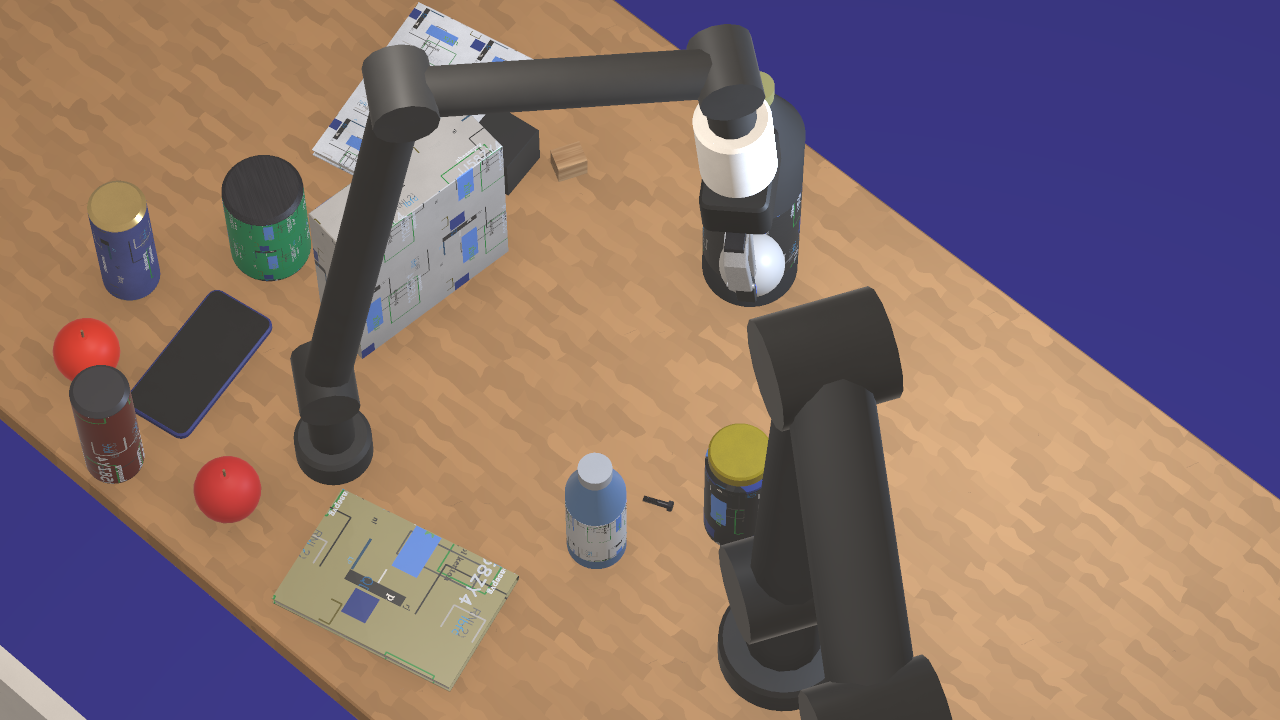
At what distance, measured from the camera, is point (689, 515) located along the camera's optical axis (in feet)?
12.85

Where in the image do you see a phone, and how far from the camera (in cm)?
[199, 363], 398.0 cm

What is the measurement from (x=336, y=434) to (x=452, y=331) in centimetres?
18.7

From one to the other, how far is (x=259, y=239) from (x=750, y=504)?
1.698ft

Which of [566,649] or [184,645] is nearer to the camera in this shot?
[566,649]

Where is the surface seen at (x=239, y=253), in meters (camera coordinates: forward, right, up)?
(3.999, -0.365, 0.097)

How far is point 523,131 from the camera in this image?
13.278ft

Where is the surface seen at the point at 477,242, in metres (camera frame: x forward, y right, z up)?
(3.985, -0.147, 0.107)

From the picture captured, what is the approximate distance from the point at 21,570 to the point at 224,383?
0.87 metres

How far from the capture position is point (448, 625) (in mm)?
3854

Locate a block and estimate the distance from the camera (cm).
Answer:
(569, 161), 406.4 cm

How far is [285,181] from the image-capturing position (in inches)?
155.63

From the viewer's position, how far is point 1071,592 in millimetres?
3879

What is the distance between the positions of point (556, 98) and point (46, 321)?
74.9 centimetres

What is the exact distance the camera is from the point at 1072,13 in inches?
200.69

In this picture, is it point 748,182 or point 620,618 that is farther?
point 620,618

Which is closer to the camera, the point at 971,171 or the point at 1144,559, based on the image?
the point at 1144,559

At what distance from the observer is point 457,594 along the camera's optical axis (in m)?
3.87

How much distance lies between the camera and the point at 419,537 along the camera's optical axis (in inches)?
153.34
